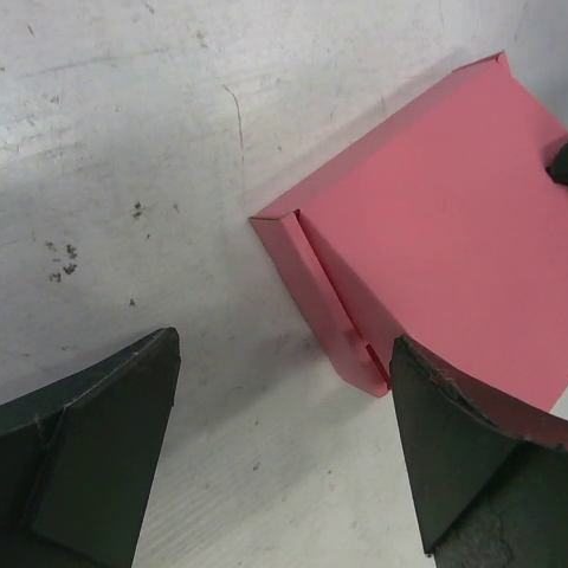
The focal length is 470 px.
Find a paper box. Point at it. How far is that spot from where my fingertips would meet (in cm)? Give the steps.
Where the fingertips would meet: at (282, 342), depth: about 14.9 cm
Paper box: at (436, 233), depth: about 15.9 cm
Forward = object depth - fingertip depth = 15.9 - 14.9 = 1.0 cm
Right of the fingertips: about 5.2 cm
Down from the fingertips: about -3.6 cm
Straight-line distance = sqrt(forward^2 + right^2 + down^2) = sqrt(1.0^2 + 5.2^2 + (-3.6)^2) = 6.4 cm
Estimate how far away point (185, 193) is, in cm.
14.9
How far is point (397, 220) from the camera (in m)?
0.157
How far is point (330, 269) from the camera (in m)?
0.155
